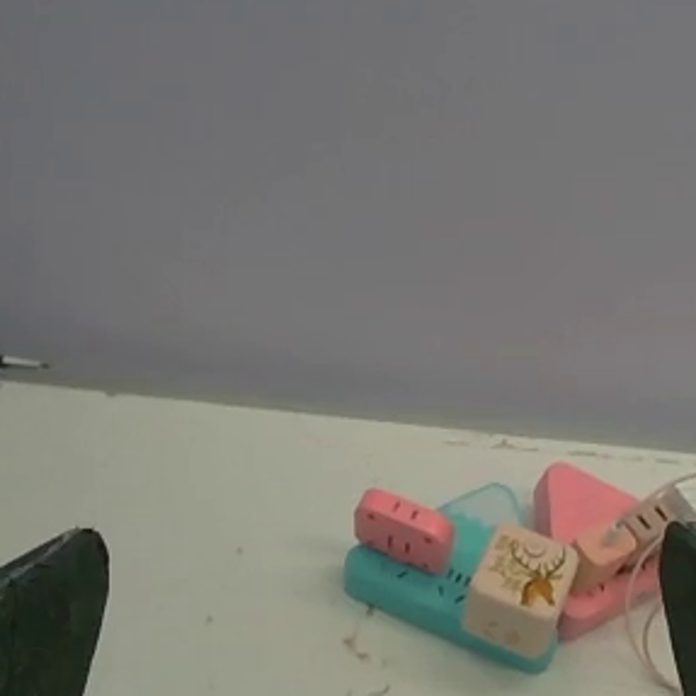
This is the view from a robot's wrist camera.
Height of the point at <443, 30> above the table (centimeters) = 32.0
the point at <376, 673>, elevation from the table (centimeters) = 0.0
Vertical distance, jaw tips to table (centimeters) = 40.1
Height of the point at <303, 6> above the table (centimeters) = 32.1
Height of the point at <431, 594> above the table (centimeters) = 3.1
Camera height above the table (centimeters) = 50.8
